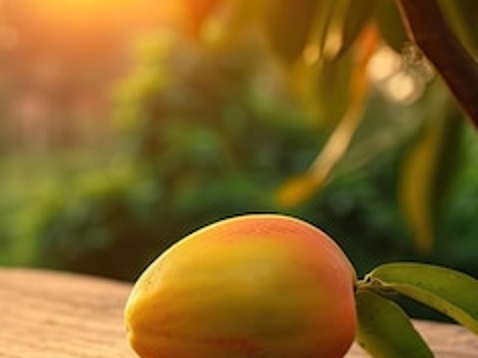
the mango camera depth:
887 mm
